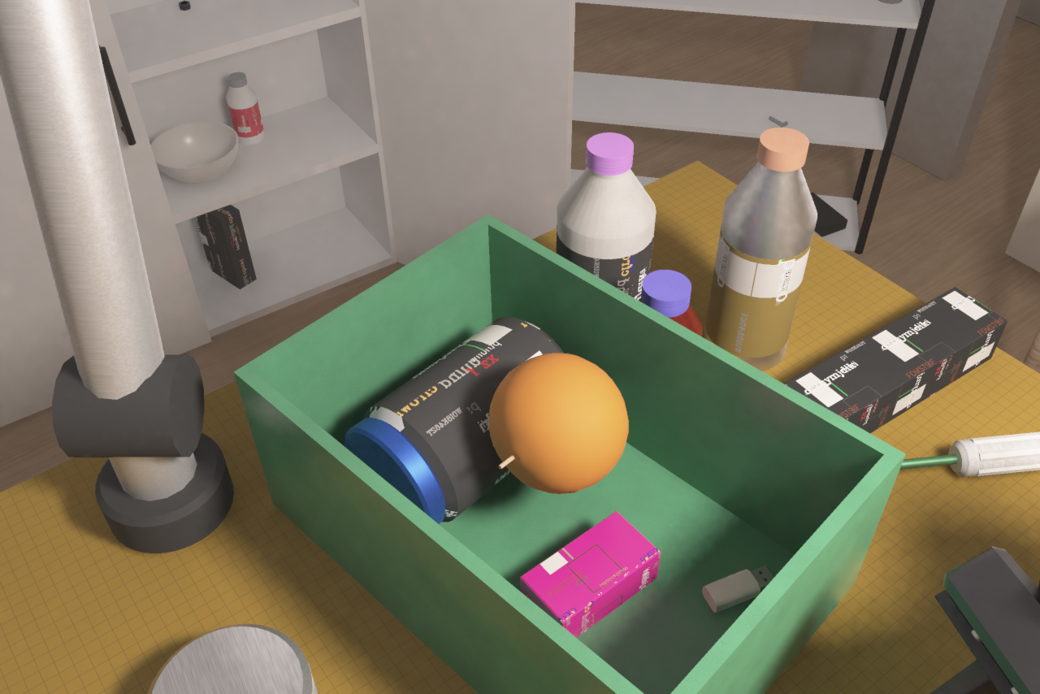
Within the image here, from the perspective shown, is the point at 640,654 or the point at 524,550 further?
the point at 524,550

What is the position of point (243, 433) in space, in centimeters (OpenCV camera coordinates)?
(-18.9, 5.9, 68.1)

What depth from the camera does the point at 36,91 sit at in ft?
1.513

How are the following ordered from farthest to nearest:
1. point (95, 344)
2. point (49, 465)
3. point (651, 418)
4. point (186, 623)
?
point (49, 465) → point (651, 418) → point (186, 623) → point (95, 344)

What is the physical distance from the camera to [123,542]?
0.608 m

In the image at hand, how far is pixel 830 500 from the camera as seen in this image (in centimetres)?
55.3

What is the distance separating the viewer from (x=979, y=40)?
6.215 ft

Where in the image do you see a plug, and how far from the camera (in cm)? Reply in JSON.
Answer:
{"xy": [736, 588], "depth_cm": 57.3}

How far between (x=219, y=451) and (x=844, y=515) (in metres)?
0.376

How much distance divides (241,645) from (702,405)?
0.951 feet

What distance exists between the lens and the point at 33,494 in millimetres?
645

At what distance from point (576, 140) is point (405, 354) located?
1.656 metres

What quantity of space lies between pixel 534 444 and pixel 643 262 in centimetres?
19.6

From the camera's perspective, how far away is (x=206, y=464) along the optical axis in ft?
2.021

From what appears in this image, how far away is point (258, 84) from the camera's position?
1765 millimetres

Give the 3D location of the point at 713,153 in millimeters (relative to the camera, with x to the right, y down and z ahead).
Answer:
(424, -423, 2183)

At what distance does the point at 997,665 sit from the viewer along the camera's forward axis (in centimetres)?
40.1

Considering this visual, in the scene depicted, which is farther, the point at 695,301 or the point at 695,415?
the point at 695,301

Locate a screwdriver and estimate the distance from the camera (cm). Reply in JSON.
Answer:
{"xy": [987, 456], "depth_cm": 62.9}
